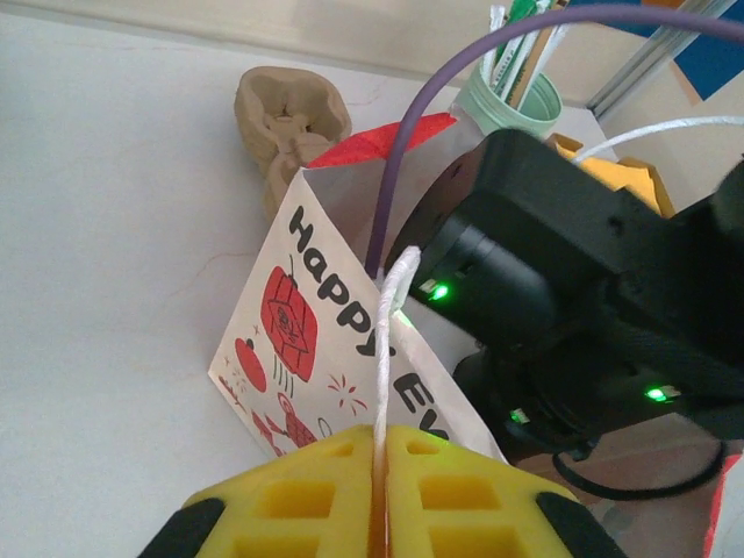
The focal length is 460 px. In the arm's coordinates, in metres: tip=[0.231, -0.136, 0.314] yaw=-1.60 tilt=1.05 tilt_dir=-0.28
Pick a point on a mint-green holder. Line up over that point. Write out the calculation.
Mint-green holder: pixel (477, 98)
Spot straight below the gripper: (218, 527)
Error right in the picture ≈ 0.175 m
Error up in the picture ≈ 0.383 m
Picture right, in the arm's axes = (cos(yaw), sin(yaw)) = (cos(-1.60), sin(-1.60)) = (-0.029, -1.000)
Picture up, in the arm's axes = (-sin(yaw), cos(yaw)) = (1.000, -0.029)
Move = error right × picture right + error up × picture up = 0.175 × (-0.029, -1.000) + 0.383 × (1.000, -0.029) = (0.378, -0.186) m
New position = tip + move = (0.231, -0.136) + (0.378, -0.186) = (0.609, -0.322) m
Length of the move = √(0.378² + (-0.186)²) = 0.421 m
Lined up to begin with (within 0.02 m)? 0.421 ≥ 0.02, so no
